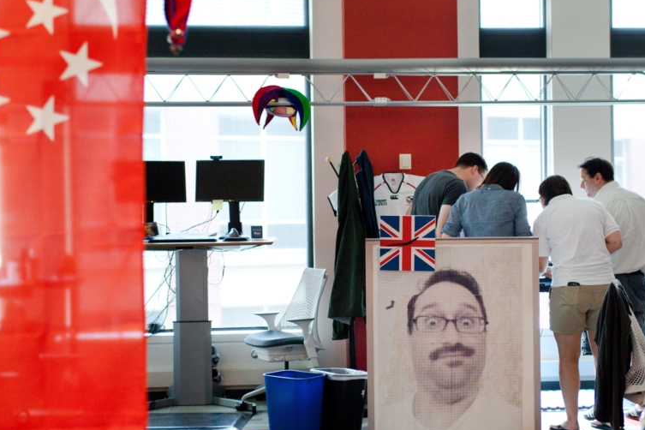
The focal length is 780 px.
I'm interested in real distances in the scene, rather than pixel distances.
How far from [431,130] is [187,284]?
2.52 m

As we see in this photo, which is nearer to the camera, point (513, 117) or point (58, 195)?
point (58, 195)

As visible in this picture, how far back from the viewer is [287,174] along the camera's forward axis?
275 inches

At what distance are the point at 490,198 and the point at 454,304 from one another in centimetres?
82

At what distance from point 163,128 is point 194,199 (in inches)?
30.8

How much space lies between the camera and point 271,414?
4.60 metres

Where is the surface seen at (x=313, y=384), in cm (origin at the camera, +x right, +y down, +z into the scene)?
(-5, 99, 452)

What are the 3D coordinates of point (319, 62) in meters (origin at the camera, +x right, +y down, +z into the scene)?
(-0.01, -1.15, 5.90)

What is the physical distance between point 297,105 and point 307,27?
140 cm

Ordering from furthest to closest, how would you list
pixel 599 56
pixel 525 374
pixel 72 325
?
pixel 599 56 → pixel 525 374 → pixel 72 325

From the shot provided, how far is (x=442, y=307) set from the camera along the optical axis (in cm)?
375

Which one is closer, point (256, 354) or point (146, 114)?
point (256, 354)

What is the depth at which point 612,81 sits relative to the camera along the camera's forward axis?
681cm

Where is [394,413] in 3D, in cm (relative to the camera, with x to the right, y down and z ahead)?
(36, 98, 379)

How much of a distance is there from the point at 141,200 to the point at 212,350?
4.33 m

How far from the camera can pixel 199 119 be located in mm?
6893

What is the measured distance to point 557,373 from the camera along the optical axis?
668cm

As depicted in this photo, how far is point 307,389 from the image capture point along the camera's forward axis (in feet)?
14.8

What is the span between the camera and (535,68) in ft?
19.3

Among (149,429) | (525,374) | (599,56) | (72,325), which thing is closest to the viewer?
(72,325)

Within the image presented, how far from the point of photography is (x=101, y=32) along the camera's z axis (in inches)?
73.6

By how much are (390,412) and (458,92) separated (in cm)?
354

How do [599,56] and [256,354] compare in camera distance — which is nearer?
[256,354]
